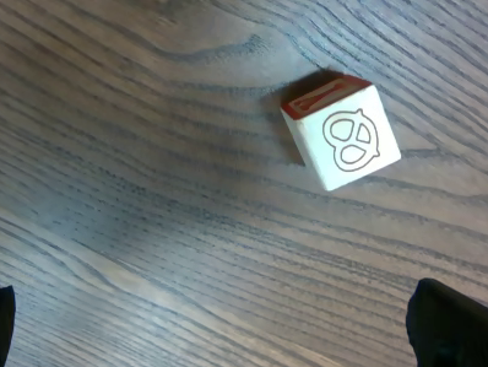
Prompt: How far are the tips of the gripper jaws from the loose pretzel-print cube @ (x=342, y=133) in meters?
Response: 0.081 metres, roughly.

